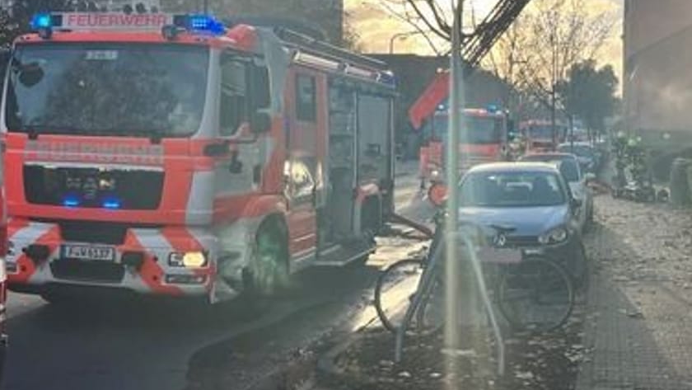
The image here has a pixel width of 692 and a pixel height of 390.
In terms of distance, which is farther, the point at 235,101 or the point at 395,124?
the point at 395,124

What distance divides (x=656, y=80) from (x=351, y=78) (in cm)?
5475

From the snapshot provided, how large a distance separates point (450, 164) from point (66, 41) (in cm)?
364

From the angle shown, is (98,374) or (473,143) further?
(473,143)

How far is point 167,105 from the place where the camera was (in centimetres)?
920

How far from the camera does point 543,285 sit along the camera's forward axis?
31.1 feet

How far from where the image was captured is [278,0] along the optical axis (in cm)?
6648

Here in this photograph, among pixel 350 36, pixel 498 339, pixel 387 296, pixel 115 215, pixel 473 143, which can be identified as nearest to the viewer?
pixel 498 339

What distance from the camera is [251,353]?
8610mm

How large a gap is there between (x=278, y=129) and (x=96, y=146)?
1961 millimetres

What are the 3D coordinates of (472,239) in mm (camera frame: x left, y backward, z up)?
(-978, -8051, -344)

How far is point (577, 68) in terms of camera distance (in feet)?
156

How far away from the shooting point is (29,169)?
9.44 meters

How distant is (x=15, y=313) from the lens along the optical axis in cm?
1037

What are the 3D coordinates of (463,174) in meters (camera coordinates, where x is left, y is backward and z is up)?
(-1.74, -15.41, 0.30)

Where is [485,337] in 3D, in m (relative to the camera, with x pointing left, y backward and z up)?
(-1.17, -8.68, -1.19)

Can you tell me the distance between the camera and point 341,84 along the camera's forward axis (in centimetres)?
1252

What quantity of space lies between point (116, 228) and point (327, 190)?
3.53m

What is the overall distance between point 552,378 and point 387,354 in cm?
132

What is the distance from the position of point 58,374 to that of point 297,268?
3.80 m

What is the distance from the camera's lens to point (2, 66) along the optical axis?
33.6 feet

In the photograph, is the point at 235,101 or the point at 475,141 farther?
the point at 475,141

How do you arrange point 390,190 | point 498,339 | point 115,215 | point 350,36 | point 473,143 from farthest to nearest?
point 350,36 > point 473,143 > point 390,190 > point 115,215 > point 498,339
